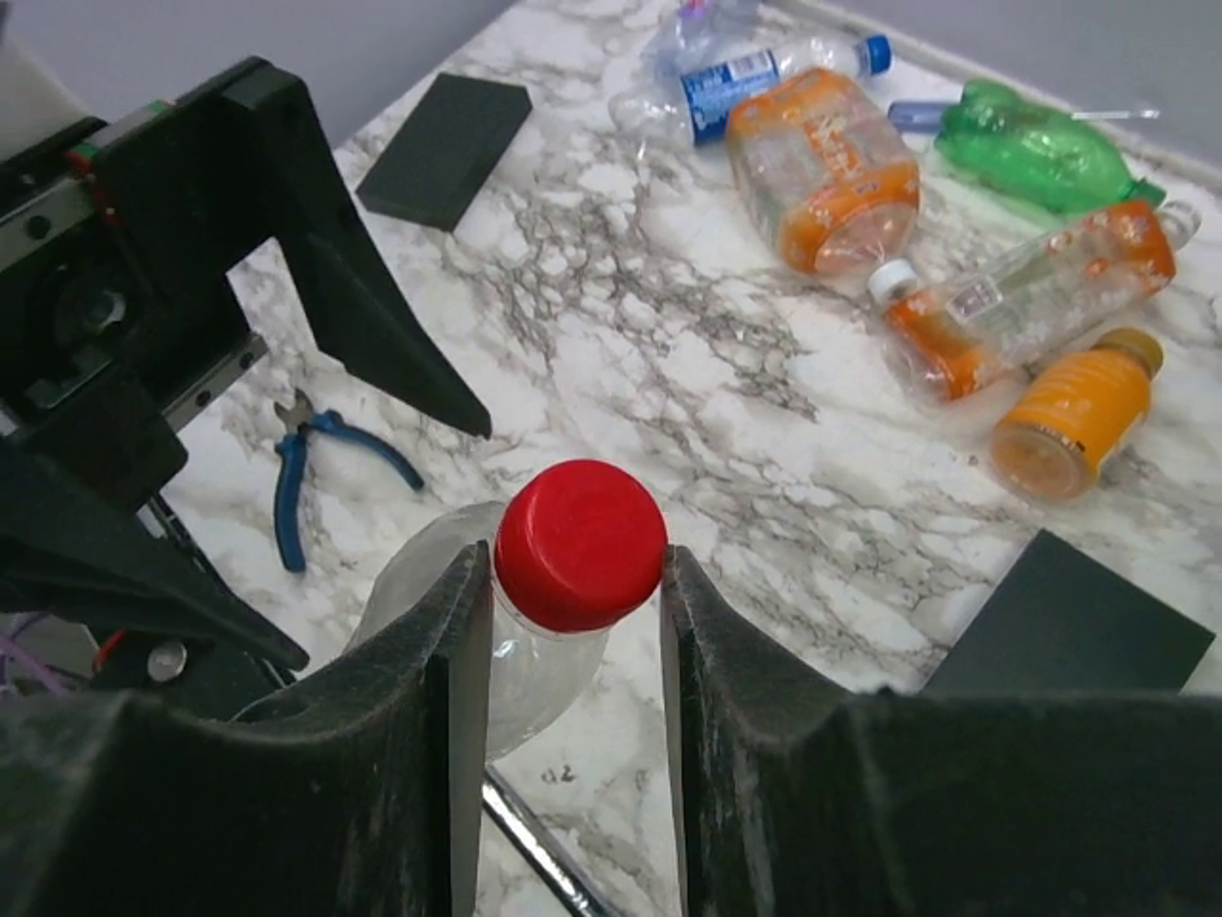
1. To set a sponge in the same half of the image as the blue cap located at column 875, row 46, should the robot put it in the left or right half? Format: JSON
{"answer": "right"}
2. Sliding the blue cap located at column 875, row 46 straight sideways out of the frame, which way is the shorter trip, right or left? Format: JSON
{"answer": "right"}
